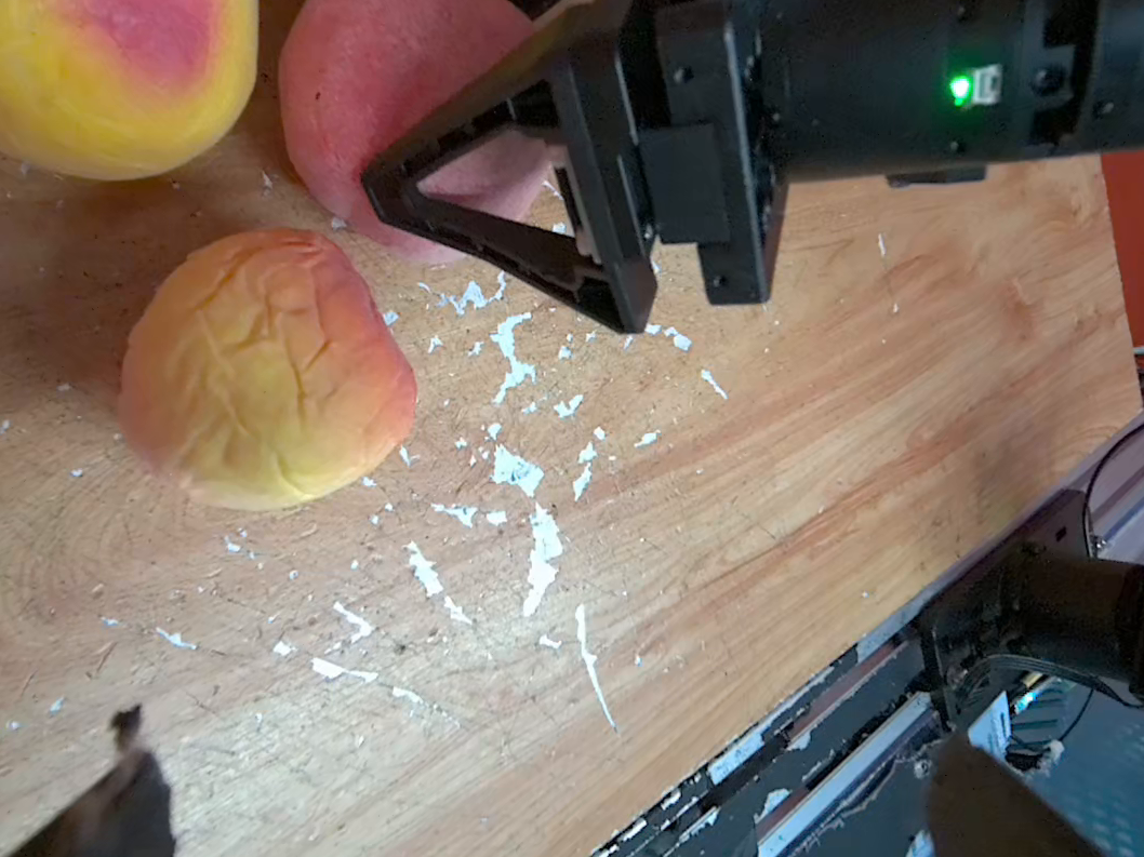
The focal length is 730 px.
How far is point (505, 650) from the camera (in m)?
0.269
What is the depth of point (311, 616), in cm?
23.3
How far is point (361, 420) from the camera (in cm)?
18.1
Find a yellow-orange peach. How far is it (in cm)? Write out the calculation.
Pixel: (266, 387)
Opposite edges: (129, 443), (378, 312)
Size in pixels = sqrt((378 - 129)^2 + (443 - 312)^2) = 281 px
Physical size: about 6.7 cm
Depth = focal length * physical size / size in pixels = 730 * 6.7 / 281 = 17.4 cm
